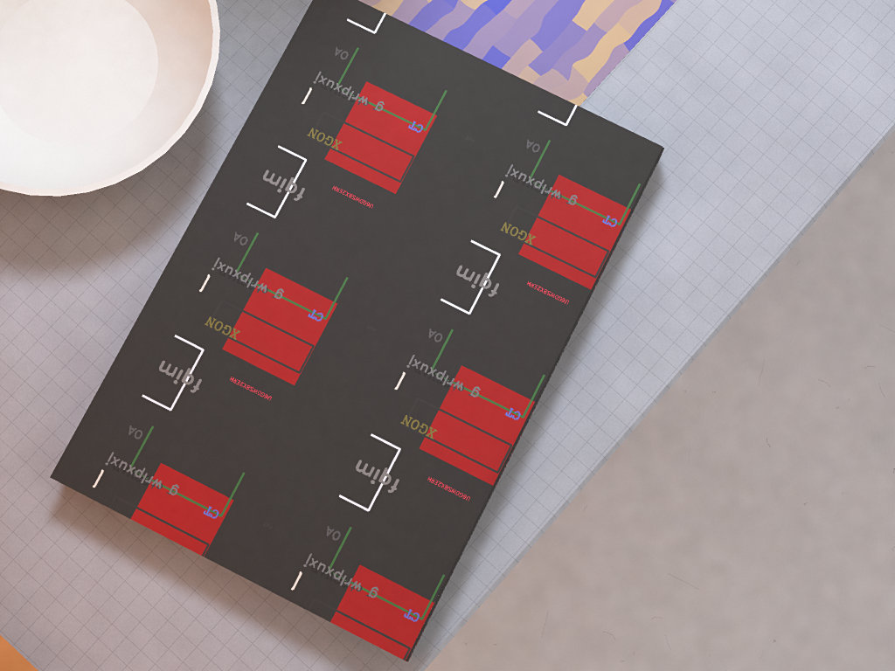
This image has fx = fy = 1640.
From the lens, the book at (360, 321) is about 0.704 m away.
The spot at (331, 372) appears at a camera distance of 0.700 m.
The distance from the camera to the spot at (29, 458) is 0.712 m.
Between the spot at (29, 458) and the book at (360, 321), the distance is 0.157 m.
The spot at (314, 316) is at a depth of 0.705 m.
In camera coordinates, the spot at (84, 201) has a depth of 0.733 m.
